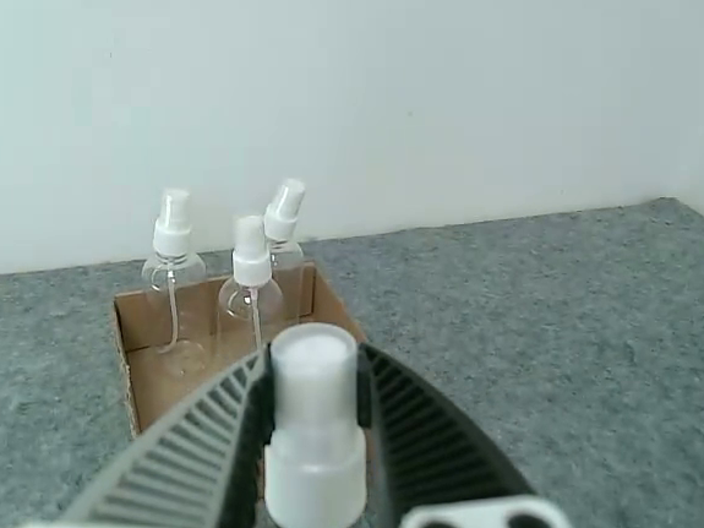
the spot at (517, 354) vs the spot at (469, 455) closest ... the spot at (469, 455)
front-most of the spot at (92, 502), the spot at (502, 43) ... the spot at (92, 502)
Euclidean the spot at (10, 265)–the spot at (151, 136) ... 19.1 centimetres
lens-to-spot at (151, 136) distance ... 50.1 centimetres
